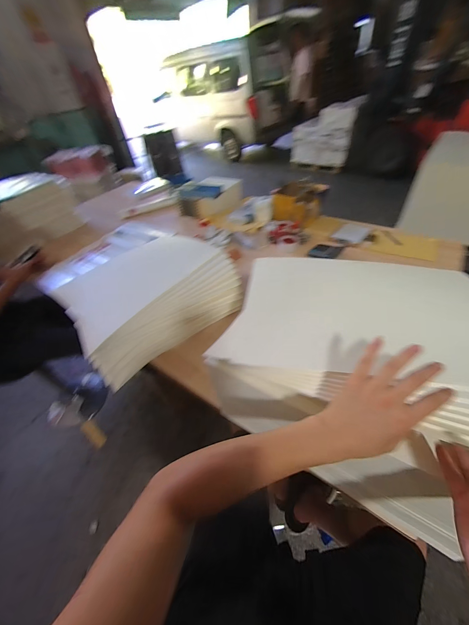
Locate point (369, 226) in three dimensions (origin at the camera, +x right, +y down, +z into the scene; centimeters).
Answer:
(66.2, -42.1, 119.8)

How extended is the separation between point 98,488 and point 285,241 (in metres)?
1.734

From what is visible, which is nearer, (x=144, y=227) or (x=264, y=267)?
(x=264, y=267)

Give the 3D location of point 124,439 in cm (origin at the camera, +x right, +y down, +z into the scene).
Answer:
(-68.1, 78.8, 151.7)

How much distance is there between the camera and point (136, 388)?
65.31 inches

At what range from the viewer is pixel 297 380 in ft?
1.380

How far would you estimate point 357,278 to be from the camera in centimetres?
65.1

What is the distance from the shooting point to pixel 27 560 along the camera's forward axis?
1.176m

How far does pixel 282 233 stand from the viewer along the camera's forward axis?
118.9 centimetres

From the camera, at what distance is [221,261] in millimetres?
921

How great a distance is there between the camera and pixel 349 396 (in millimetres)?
318

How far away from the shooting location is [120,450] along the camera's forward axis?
4.926 feet

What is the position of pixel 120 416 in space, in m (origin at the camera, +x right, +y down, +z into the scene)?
(-0.737, 0.674, 1.580)

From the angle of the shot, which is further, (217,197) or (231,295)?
(217,197)

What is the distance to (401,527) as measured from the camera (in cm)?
48.1

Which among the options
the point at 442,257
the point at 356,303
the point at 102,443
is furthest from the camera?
the point at 102,443

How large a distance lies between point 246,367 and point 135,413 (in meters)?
1.440

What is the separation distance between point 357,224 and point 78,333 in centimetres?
130.4

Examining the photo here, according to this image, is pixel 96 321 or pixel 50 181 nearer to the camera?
pixel 96 321

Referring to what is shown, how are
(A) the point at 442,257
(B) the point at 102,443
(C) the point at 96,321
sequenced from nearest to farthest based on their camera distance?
(C) the point at 96,321 < (A) the point at 442,257 < (B) the point at 102,443

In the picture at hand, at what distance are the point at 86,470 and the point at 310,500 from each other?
1261 millimetres

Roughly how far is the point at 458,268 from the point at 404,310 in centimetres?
66.2

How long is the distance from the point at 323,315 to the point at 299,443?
0.432 meters
